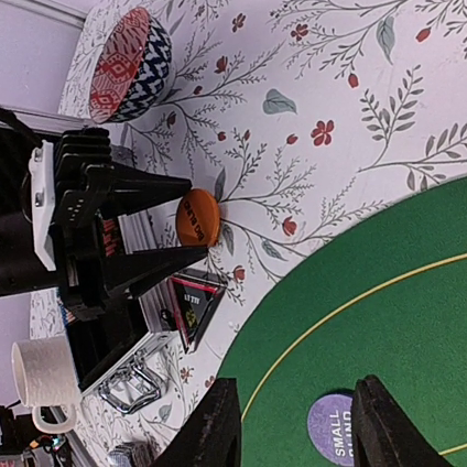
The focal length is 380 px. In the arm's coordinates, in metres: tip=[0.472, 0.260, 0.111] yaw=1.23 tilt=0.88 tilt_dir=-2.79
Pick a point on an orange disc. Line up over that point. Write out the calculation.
Orange disc: pixel (198, 210)
Going straight down, the gripper lands at: (417, 335)
Offset right in the image ≈ -0.155 m
Offset up in the image ≈ 0.080 m
Image right, in the arm's axes = (cos(yaw), sin(yaw)) = (cos(1.23), sin(1.23)) = (0.334, 0.942)
Image up, in the arm's axes = (-sin(yaw), cos(yaw)) = (-0.942, 0.334)
Move = offset right * image right + offset up * image up = -0.155 * (0.334, 0.942) + 0.080 * (-0.942, 0.334) = (-0.127, -0.119) m
Goal = tip + move = (0.472, 0.260) + (-0.127, -0.119) = (0.345, 0.141) m
Distance to move = sqrt((-0.127)^2 + (-0.119)^2) = 0.174 m
Already lined up (within 0.02 m)? 0.174 >= 0.02, so no
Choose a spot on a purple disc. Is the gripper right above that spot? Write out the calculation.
Purple disc: pixel (328, 416)
Going straight down, the gripper lands at: (417, 335)
Offset right in the image ≈ -0.051 m
Offset up in the image ≈ -0.051 m
Image right, in the arm's axes = (cos(yaw), sin(yaw)) = (cos(1.23), sin(1.23)) = (0.334, 0.942)
Image up, in the arm's axes = (-sin(yaw), cos(yaw)) = (-0.942, 0.334)
Move = offset right * image right + offset up * image up = -0.051 * (0.334, 0.942) + (-0.051) * (-0.942, 0.334) = (0.031, -0.065) m
Goal = tip + move = (0.472, 0.260) + (0.031, -0.065) = (0.503, 0.195) m
Distance to move = sqrt(0.031^2 + (-0.065)^2) = 0.072 m
Lined up (within 0.02 m)? 0.072 >= 0.02, so no
